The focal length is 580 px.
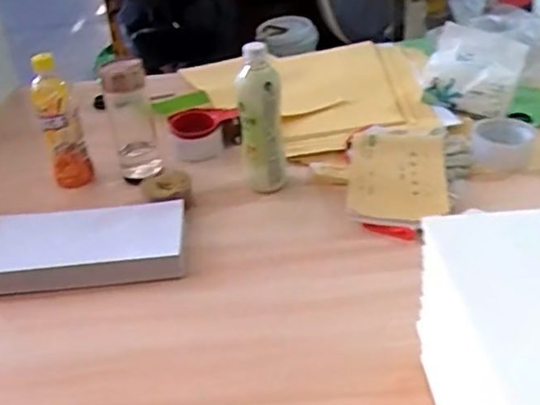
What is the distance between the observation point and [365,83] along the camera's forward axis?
1093mm

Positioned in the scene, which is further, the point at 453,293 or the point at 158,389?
the point at 158,389

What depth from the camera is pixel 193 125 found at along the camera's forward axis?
0.965 meters

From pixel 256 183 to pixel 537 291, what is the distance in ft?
1.447

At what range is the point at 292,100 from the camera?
1.057 metres

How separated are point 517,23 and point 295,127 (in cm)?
44.1

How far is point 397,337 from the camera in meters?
0.630

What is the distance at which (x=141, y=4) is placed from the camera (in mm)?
2104

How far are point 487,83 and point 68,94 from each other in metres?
0.656

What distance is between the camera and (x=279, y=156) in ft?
2.753

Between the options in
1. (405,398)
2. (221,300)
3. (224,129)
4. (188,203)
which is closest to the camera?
(405,398)

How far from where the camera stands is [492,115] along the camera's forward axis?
37.69 inches

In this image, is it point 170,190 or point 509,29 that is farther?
point 509,29

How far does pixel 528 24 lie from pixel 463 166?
33.9cm

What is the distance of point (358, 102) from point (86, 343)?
0.638 meters

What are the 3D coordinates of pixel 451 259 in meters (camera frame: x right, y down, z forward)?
(0.153, 0.048, 0.503)

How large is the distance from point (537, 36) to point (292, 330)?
2.326ft

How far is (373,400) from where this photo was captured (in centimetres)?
56.5

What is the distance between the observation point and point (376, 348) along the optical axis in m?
0.618

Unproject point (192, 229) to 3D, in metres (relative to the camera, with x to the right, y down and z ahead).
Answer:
(-0.108, 0.037, 0.808)

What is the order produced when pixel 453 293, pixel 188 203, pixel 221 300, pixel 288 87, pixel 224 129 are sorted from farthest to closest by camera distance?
pixel 288 87 > pixel 224 129 > pixel 188 203 > pixel 221 300 > pixel 453 293

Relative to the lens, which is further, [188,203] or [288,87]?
[288,87]

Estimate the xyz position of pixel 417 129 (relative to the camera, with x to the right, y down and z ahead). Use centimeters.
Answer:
(23.5, -11.8, 94.2)
